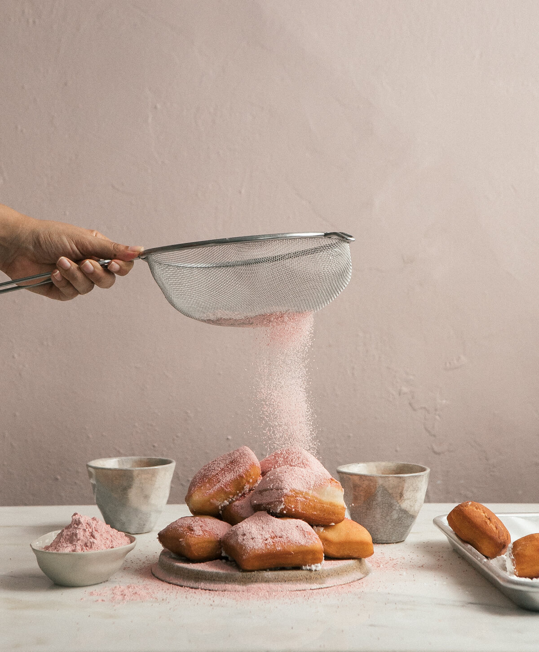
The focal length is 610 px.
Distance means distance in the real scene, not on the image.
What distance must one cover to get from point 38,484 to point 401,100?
128 centimetres

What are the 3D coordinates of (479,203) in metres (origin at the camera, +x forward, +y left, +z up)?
(1.50, -0.52, 0.30)

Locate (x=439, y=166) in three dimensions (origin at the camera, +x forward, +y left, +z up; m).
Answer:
(1.49, -0.42, 0.39)

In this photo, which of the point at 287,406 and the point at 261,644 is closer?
the point at 261,644

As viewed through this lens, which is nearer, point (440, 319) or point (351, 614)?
point (351, 614)

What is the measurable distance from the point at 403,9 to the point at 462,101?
10.4 inches

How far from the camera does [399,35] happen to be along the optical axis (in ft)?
4.88

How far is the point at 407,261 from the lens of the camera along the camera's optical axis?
1489mm

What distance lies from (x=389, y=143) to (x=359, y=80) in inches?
6.7

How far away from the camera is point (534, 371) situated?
4.96ft

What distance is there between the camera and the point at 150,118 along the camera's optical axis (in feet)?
4.79

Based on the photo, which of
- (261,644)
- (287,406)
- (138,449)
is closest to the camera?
(261,644)

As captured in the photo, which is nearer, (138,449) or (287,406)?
(287,406)

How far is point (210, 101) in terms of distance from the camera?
1467mm

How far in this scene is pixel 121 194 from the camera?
145 centimetres

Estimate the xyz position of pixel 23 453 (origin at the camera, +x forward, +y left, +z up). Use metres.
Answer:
(1.45, 0.59, -0.31)

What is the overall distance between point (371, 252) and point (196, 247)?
0.74 meters

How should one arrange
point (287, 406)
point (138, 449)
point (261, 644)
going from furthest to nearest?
point (138, 449)
point (287, 406)
point (261, 644)

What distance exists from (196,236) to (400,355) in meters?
0.58

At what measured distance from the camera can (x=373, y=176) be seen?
1.48 metres

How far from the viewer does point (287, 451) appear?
0.85 metres

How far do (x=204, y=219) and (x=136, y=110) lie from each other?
1.01 ft

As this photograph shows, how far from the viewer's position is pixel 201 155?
57.7 inches
